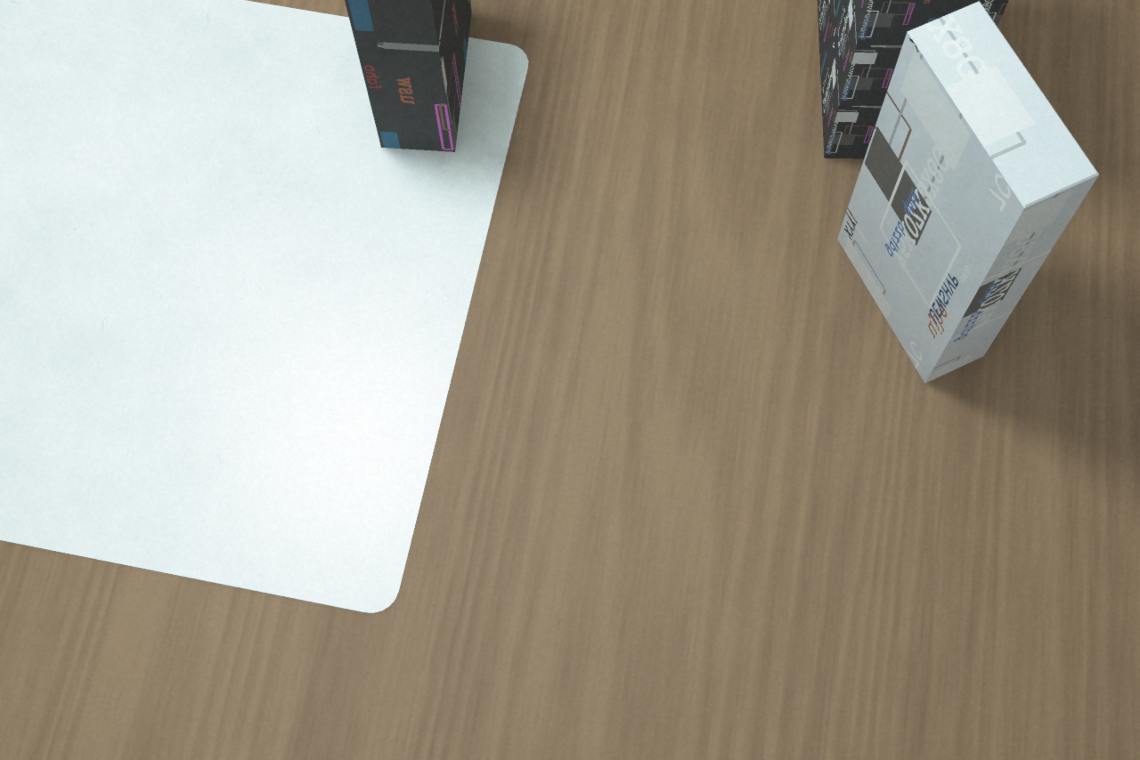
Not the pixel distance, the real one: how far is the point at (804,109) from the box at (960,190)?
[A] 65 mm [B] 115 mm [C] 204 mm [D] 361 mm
C
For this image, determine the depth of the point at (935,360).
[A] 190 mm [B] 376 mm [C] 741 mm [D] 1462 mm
C
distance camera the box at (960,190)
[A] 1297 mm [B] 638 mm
B
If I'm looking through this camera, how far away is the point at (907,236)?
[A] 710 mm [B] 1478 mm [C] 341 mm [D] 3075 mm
A
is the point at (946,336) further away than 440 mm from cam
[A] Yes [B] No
A
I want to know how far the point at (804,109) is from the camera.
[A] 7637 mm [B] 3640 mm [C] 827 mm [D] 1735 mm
C
